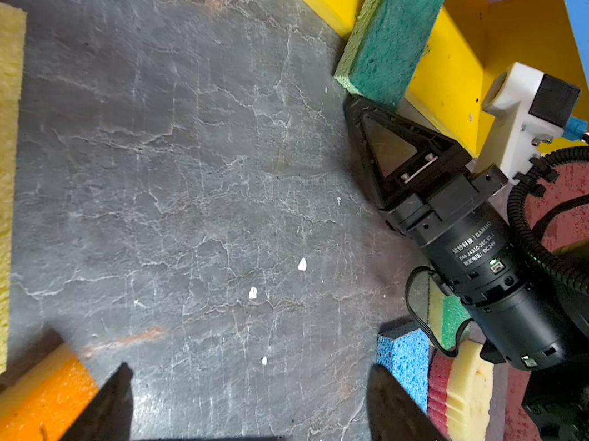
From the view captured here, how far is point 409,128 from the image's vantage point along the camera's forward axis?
0.282m

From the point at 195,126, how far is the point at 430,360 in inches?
14.80

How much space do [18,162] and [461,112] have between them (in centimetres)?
44.9

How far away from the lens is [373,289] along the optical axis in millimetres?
350

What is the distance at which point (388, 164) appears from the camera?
11.20 inches

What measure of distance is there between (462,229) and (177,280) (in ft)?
0.610

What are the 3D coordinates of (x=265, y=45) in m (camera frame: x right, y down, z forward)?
(-0.019, -0.104, 0.225)

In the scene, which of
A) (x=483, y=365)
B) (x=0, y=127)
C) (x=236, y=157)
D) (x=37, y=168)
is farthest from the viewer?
(x=483, y=365)

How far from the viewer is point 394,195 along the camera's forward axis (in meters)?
0.271

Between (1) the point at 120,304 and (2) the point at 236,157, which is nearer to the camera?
(1) the point at 120,304

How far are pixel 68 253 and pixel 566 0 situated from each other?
28.8 centimetres

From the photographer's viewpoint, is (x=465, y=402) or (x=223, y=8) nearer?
(x=223, y=8)

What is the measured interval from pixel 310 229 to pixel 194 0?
15.9cm

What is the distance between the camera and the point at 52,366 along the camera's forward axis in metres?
0.140

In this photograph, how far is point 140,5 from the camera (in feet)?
0.530

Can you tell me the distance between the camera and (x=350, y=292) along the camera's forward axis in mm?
322

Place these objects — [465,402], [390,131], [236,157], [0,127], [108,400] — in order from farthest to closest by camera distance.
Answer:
[465,402], [390,131], [236,157], [0,127], [108,400]

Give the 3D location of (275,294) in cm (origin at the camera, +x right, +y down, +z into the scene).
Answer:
(-1.4, 4.4, 25.3)

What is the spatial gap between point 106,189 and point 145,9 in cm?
8.3

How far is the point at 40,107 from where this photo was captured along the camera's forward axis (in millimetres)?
136

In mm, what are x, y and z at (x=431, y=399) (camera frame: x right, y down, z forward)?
(142, 175, 447)

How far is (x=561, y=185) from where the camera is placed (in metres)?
0.761

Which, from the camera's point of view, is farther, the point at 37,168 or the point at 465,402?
the point at 465,402
